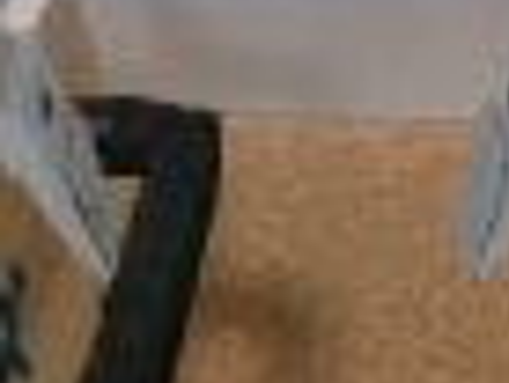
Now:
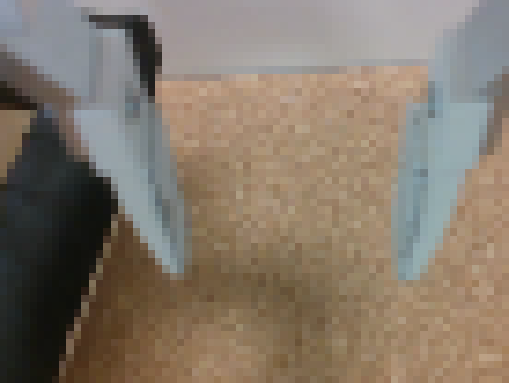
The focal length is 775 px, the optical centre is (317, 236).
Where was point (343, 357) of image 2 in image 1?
[325, 374]
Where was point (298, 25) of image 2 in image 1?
[288, 79]
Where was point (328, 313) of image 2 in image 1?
[312, 335]
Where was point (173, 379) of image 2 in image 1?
out of view
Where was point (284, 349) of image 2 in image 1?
[275, 365]
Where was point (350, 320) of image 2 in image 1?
[330, 343]
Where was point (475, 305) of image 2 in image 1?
[433, 336]
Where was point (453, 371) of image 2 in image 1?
out of view
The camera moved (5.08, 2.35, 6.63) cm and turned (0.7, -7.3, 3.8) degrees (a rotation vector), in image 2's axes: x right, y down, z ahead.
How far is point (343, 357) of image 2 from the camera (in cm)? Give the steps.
In image 1: (325, 374)
Lens distortion: small
Corrected for the turn = (325, 374) rotated by (-0.7, 7.3, -3.8) degrees = (434, 381)
Shift in x = 434 - 343 = 91 px
Pixels from centre = 434 - 317 = 117 px
Depth = (focal length * move right - pixels from centre * move ahead) / shift = (775 * 5.08 - 117 * 6.63) / 91 = (3937 - 775.71) / 91 = 3161.29 / 91 = 34.7 cm
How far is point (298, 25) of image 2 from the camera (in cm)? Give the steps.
In image 1: (288, 79)
Lens distortion: small
Corrected for the turn = (288, 79) rotated by (-0.7, 7.3, -3.8) degrees = (377, 87)
Shift in x = 377 - 298 = 79 px
Pixels from centre = 377 - 317 = 60 px
Depth = (focal length * move right - pixels from centre * move ahead) / shift = (775 * 5.08 - 60 * 6.63) / 79 = (3937 - 397.8) / 79 = 3539.2 / 79 = 44.8 cm
